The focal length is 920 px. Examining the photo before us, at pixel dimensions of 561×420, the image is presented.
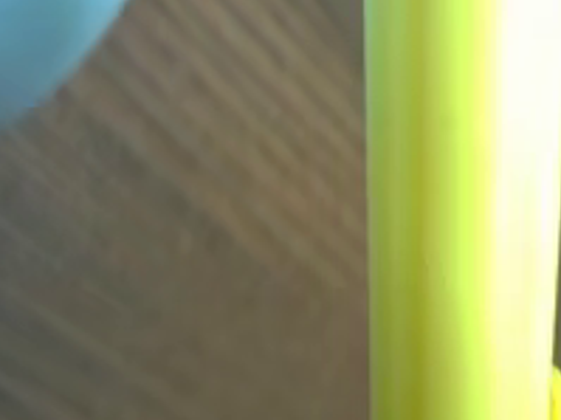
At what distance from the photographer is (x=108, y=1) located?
3.96 inches

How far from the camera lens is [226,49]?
0.638ft

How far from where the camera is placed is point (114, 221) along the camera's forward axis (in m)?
0.165

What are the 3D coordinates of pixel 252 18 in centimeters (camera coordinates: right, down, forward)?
(-0.5, -4.1, 20.2)

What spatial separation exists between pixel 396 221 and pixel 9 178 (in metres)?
0.099

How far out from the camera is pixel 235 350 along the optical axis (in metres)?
0.181

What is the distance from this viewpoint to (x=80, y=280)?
6.21 inches

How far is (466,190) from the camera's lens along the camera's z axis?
0.206 ft

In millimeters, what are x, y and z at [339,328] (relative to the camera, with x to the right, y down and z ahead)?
(14, 26, 205)

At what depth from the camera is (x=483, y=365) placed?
0.066 metres

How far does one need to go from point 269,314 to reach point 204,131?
38mm

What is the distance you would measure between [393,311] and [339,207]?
0.479ft

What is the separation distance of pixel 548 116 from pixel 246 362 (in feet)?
0.415

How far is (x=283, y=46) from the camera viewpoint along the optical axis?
20.8 cm

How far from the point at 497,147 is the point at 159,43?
0.127m

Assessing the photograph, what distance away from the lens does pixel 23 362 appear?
0.147 meters

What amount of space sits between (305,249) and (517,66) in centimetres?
14.2

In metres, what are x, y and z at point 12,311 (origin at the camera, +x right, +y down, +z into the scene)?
(-0.039, 0.015, 0.148)
